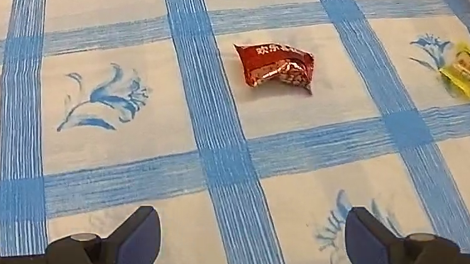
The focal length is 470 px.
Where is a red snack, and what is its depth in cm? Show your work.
Position in the image: (275, 67)
Opposite edges: (241, 63), (313, 69)
Apparent size = √((313 − 241)² + (69 − 63)²) = 72 px
Actual size ≈ 4.7 cm
Distance = focal length × actual size ÷ apparent size = 470 × 4.7 ÷ 72 = 30.7 cm
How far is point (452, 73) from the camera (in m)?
0.320
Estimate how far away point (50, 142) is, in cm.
25.5
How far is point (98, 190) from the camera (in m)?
0.241
